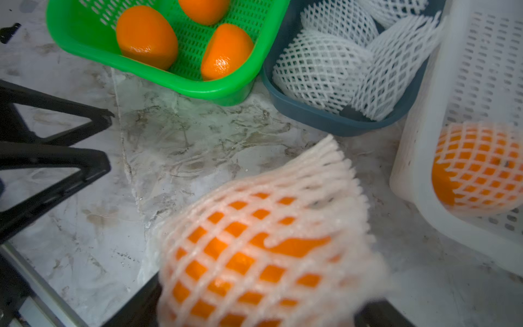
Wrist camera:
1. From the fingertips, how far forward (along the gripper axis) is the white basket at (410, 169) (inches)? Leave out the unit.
2.1
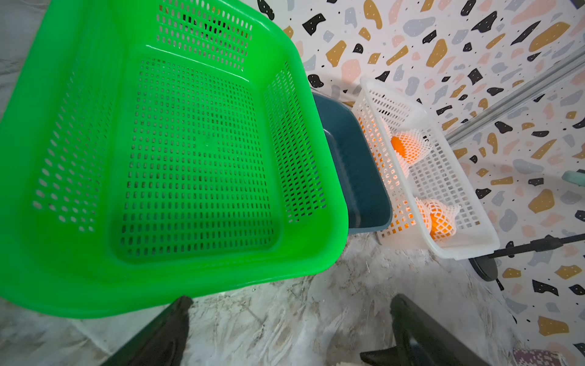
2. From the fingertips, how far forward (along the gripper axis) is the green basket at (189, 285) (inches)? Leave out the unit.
1.4
